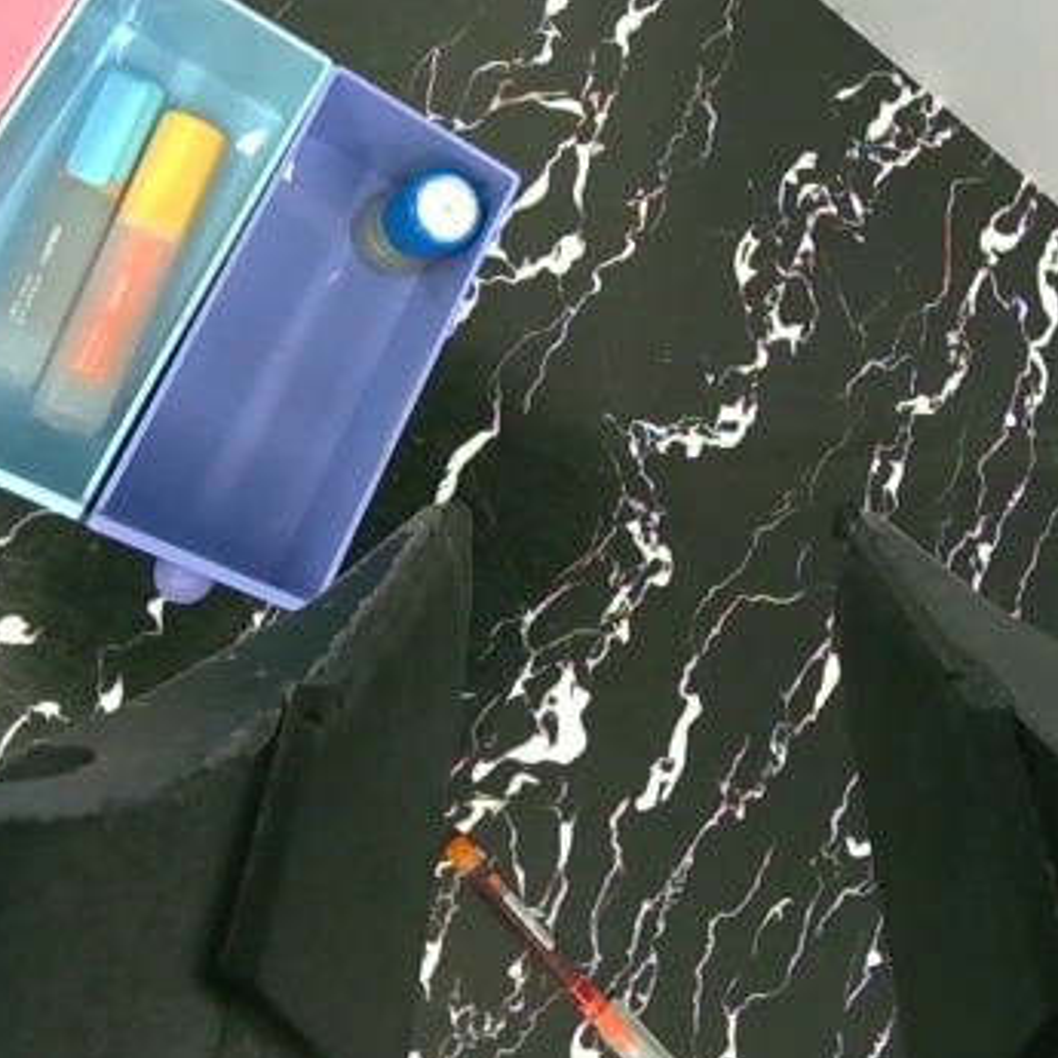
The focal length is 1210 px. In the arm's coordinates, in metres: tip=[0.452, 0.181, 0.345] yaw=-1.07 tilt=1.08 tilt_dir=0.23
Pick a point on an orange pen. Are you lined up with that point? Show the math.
Orange pen: pixel (556, 970)
Where the gripper would land if it went straight down: (256, 552)
Gap right in the image ~ 0.122 m
Gap up in the image ~ -0.166 m
Image right, in the arm's axes = (cos(yaw), sin(yaw)) = (cos(-1.07), sin(-1.07)) = (0.480, -0.877)
Image up, in the arm's axes = (-sin(yaw), cos(yaw)) = (0.877, 0.480)
Move = gap right * image right + gap up * image up = 0.122 * (0.480, -0.877) + (-0.166) * (0.877, 0.480) = (-0.087, -0.187) m
Goal = tip + move = (0.452, 0.181) + (-0.087, -0.187) = (0.365, -0.006) m
Distance to move = sqrt((-0.087)**2 + (-0.187)**2) = 0.206 m
Lined up (within 0.02 m)? 0.206 >= 0.02, so no
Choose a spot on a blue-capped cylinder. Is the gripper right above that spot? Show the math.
Blue-capped cylinder: pixel (421, 219)
Where the gripper would land if it went straight down: (256, 552)
Gap right in the image ~ 0.040 m
Gap up in the image ~ 0.113 m
Image right, in the arm's axes = (cos(yaw), sin(yaw)) = (cos(-1.07), sin(-1.07)) = (0.480, -0.877)
Image up, in the arm's axes = (-sin(yaw), cos(yaw)) = (0.877, 0.480)
Move = gap right * image right + gap up * image up = 0.040 * (0.480, -0.877) + 0.113 * (0.877, 0.480) = (0.118, 0.019) m
Goal = tip + move = (0.452, 0.181) + (0.118, 0.019) = (0.570, 0.200) m
Distance to move = sqrt(0.118**2 + 0.019**2) = 0.120 m
Lined up (within 0.02 m)? 0.120 >= 0.02, so no
